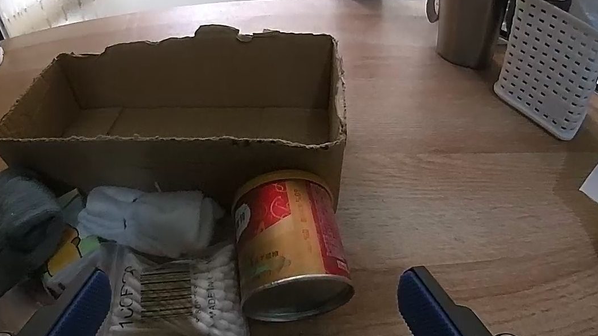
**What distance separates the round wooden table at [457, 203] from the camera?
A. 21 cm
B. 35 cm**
A. 21 cm

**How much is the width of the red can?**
5 cm

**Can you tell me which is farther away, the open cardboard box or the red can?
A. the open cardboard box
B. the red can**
A. the open cardboard box

